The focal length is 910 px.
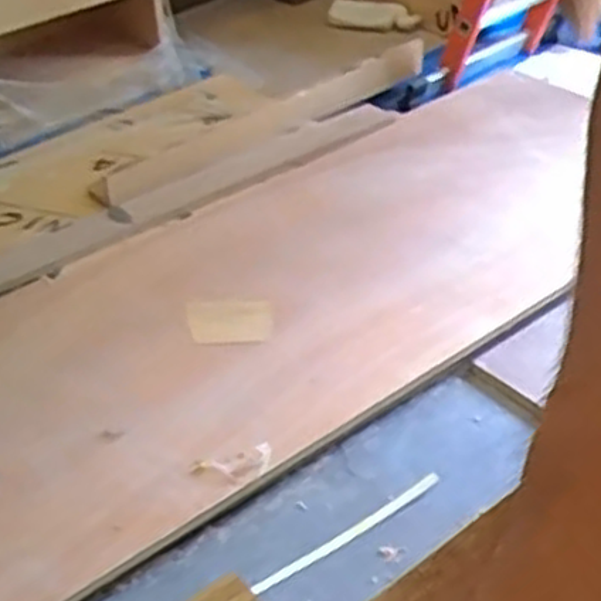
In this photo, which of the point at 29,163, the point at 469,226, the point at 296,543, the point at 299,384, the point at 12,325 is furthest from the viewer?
the point at 29,163

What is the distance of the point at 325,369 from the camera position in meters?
1.343

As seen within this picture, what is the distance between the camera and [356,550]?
1.174 m

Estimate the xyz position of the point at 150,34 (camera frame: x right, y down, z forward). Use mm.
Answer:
(-347, -616, 2104)

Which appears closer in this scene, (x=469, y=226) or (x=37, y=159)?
(x=469, y=226)

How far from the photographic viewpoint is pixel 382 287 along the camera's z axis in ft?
4.903

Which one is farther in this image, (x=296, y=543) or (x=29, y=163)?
(x=29, y=163)

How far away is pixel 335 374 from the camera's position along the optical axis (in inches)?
52.57

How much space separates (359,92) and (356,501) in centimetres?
103.8

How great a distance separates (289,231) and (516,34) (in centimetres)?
86.3

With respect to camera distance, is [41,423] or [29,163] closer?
[41,423]

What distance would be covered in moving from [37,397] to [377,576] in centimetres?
54.9

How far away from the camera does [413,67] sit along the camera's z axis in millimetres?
2066

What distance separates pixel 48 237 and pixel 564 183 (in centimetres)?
94.2

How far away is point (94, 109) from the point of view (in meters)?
2.017

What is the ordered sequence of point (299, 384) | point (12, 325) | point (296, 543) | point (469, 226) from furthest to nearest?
1. point (469, 226)
2. point (12, 325)
3. point (299, 384)
4. point (296, 543)

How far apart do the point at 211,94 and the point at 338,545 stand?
1.134 m

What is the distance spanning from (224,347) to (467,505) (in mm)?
420

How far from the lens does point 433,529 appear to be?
1.210 m

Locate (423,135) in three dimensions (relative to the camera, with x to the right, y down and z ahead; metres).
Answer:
(0.245, -0.332, 1.867)

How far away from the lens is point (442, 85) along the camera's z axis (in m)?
2.015

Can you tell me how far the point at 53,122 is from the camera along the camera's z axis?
197.3 centimetres

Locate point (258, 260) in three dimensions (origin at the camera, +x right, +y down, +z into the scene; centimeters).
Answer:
(-7.2, -6.8, 154.4)
